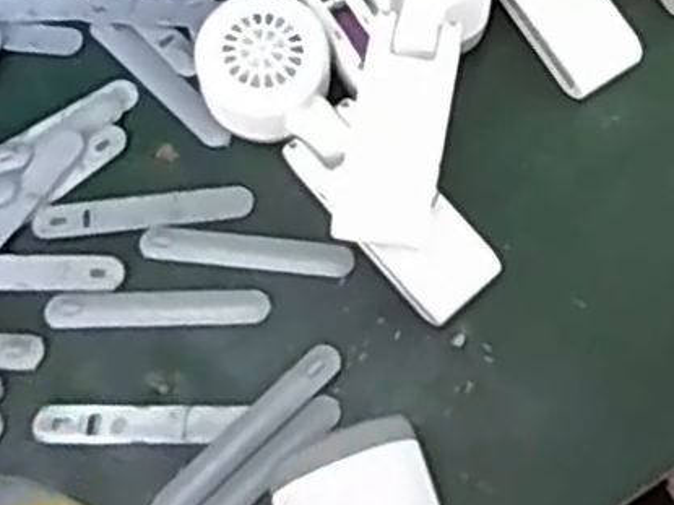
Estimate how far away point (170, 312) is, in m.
0.482
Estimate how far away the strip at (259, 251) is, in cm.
49.9
